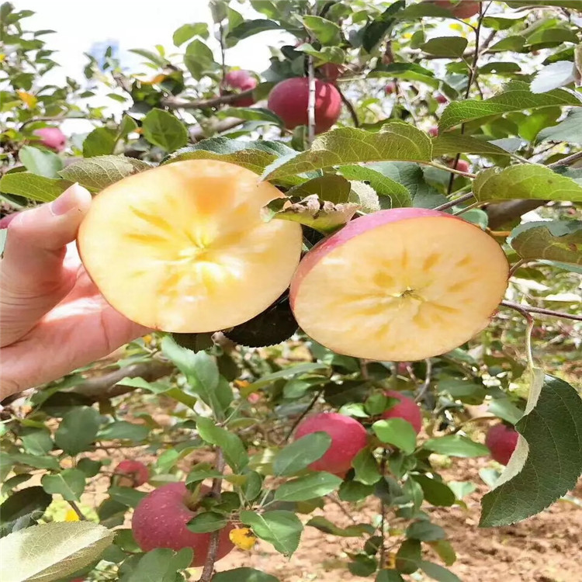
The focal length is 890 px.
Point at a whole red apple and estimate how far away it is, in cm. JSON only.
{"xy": [172, 524], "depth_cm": 60.2}
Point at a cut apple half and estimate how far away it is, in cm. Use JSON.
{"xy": [189, 247], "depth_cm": 39.1}
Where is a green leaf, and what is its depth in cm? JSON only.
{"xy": [357, 150], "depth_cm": 36.0}
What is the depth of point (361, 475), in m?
0.66
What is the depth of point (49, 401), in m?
0.85
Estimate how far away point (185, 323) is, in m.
0.38
